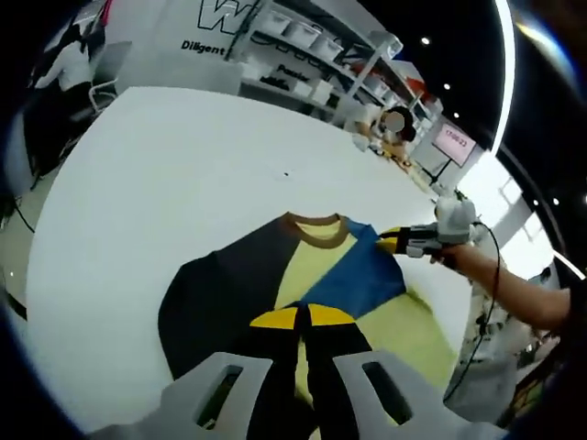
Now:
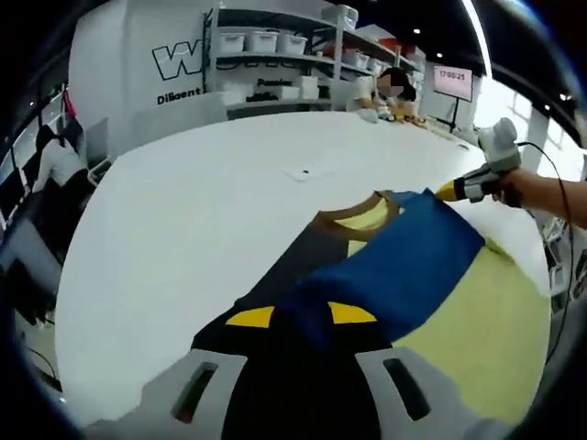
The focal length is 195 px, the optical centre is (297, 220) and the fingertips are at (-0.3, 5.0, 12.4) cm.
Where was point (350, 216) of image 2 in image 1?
[308, 224]
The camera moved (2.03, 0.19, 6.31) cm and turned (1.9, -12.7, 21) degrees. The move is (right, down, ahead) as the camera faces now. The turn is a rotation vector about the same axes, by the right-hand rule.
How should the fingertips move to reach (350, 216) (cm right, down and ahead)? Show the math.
In image 1: (308, 224)
Lens distortion: small
With the camera's turn undone = (308, 224) rotated by (-1.9, 12.7, -21) degrees = (354, 218)
Parallax in x = 354 − 350 = 4 px, too small to triangulate
Depth by eye ≈ 24.4 cm
Right of the camera ≈ 6.8 cm
Down from the camera ≈ -0.4 cm
From the fingertips = (right, down, depth) − fingertips = (6.8, -0.4, 24.4) − (-0.3, 5.0, 12.4) = (7.1, -5.4, 12.0) cm
Would closing now pinch that exact spot? no
